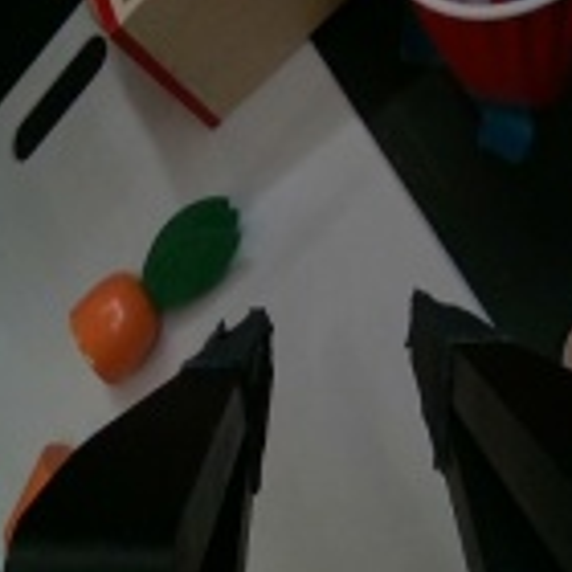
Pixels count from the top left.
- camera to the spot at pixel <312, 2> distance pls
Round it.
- Around 0.33 m
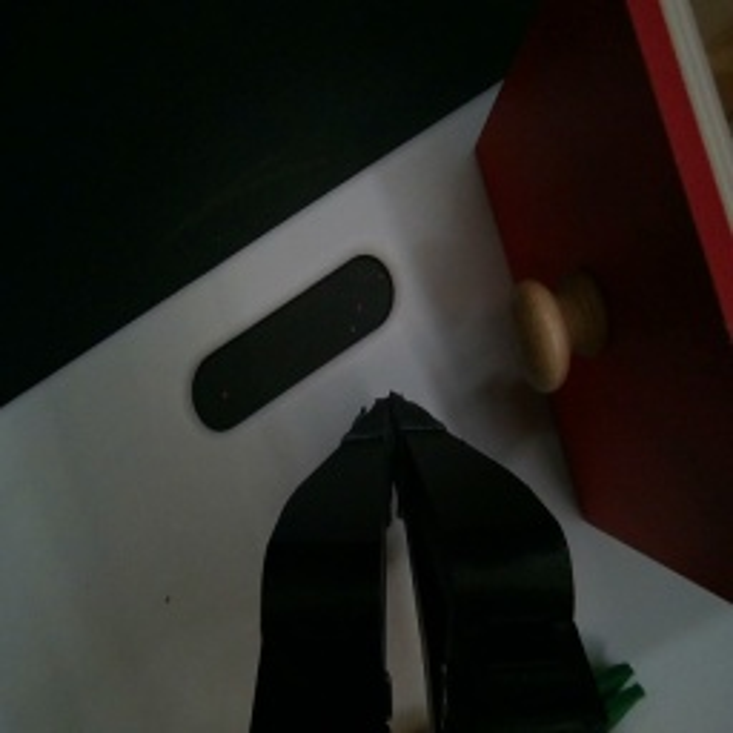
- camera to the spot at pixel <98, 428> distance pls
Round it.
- Around 0.18 m
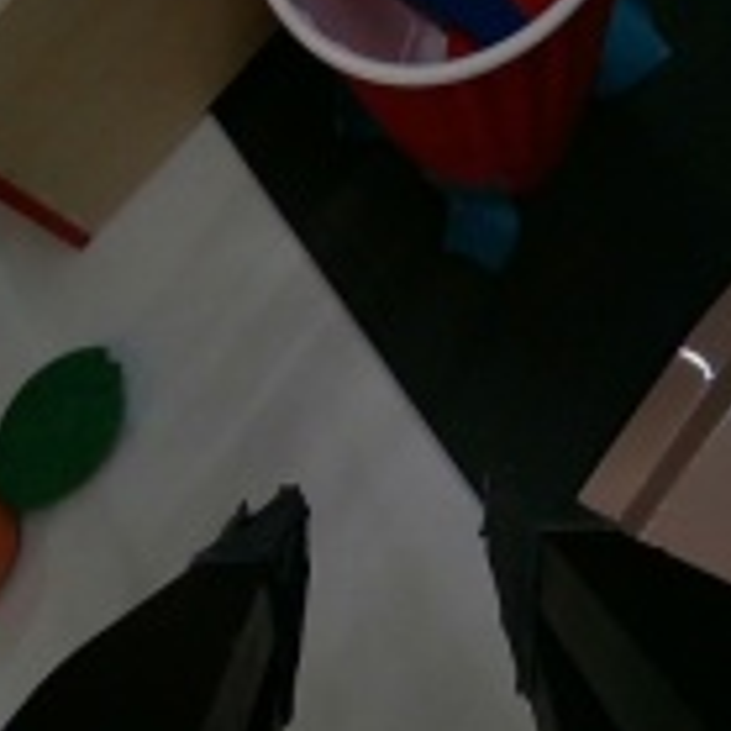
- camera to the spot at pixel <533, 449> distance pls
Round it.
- Around 0.27 m
